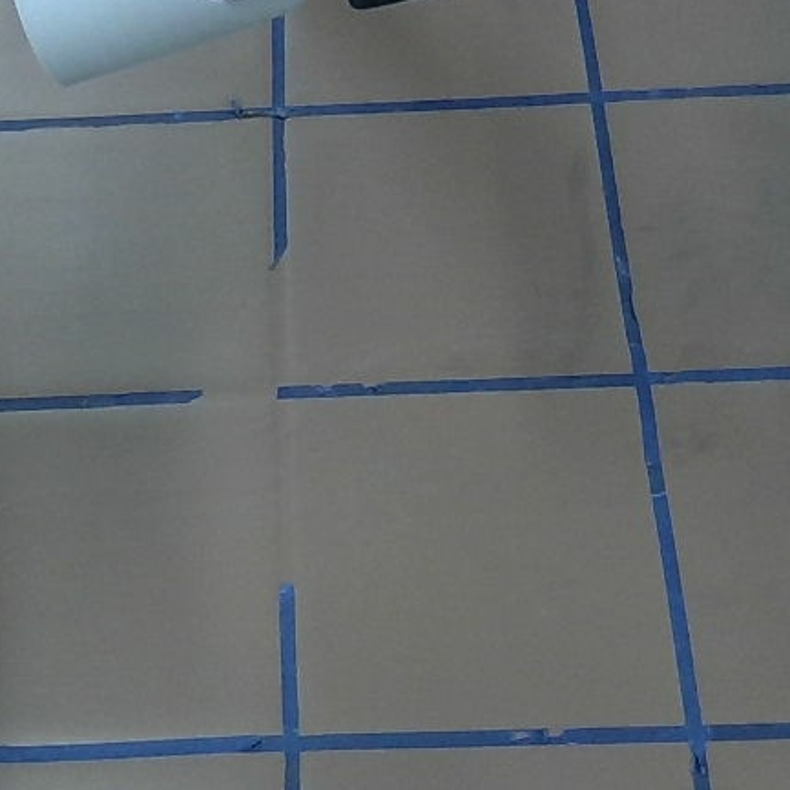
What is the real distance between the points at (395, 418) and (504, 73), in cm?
30.6
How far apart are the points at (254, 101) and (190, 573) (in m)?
0.382
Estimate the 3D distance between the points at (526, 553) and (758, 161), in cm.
35.8
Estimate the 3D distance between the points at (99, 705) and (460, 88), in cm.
53.6
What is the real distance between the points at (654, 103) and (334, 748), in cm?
54.1
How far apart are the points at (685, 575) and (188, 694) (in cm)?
32.6
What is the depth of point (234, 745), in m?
0.786
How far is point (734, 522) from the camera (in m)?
0.832
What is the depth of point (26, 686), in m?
0.806
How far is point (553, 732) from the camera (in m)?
0.776
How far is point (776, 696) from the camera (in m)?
0.778
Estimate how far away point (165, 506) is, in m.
0.857
